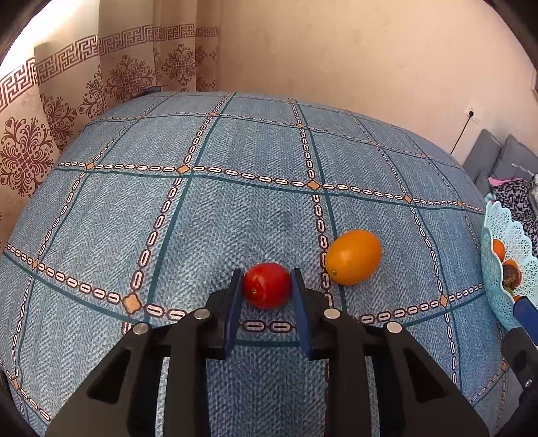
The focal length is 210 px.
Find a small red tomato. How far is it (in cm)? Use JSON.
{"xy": [266, 282], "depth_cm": 10.9}
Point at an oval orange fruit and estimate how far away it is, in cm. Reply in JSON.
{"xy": [353, 257], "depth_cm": 12.0}
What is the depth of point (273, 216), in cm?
16.6
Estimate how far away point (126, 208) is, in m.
0.147
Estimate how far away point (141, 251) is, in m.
0.125
